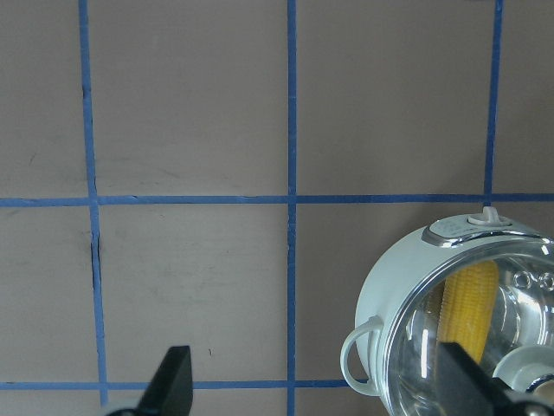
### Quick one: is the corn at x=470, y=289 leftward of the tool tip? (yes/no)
No.

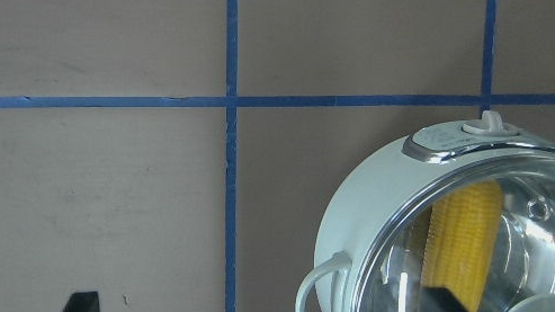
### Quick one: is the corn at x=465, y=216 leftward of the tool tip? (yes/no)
No.

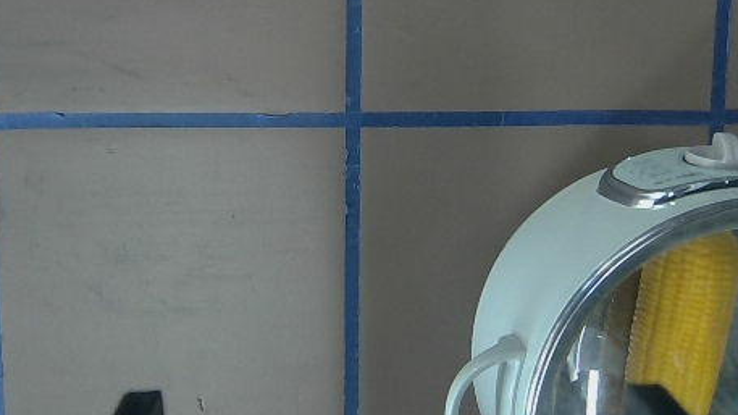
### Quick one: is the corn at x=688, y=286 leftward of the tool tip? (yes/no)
No.

